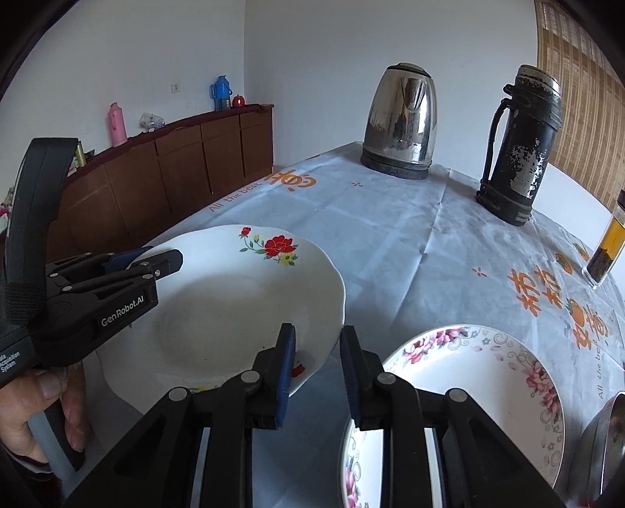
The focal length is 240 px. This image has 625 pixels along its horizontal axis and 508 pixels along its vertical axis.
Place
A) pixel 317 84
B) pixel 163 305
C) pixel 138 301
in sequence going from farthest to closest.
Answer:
pixel 317 84
pixel 163 305
pixel 138 301

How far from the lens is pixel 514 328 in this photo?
18.2 cm

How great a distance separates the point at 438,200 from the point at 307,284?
333 mm

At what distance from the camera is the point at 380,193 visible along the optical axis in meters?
0.372

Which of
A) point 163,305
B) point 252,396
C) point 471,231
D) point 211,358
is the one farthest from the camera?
point 471,231

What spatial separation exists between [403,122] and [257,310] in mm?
439

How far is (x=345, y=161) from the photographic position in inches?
19.05

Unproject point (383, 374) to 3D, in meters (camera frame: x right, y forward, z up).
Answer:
(0.024, 0.076, -0.037)

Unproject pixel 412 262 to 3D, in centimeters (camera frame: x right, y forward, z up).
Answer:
(10.8, 25.0, 0.8)

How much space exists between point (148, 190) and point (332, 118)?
1.560m

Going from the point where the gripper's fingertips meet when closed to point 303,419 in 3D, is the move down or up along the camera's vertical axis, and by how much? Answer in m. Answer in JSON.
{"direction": "down", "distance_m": 0.060}

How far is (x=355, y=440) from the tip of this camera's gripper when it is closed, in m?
0.063

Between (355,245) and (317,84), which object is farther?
(317,84)

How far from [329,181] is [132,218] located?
167.1 centimetres

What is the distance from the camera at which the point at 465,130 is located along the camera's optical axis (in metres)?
1.177

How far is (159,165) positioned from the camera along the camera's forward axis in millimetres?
1354

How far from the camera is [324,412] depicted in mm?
137

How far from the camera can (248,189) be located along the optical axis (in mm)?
356

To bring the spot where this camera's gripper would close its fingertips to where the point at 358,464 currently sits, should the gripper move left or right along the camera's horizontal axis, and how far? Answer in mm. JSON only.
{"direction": "right", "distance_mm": 22}

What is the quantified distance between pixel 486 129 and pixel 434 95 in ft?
4.192

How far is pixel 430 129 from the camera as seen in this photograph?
395mm

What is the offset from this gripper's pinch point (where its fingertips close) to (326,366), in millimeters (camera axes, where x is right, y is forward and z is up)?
(7, 33, -33)

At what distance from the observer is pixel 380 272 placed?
9.27 inches

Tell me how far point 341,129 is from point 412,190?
5.528 feet

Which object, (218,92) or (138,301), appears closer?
(138,301)

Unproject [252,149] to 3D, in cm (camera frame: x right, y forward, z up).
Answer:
(-59.6, 202.4, 113.8)
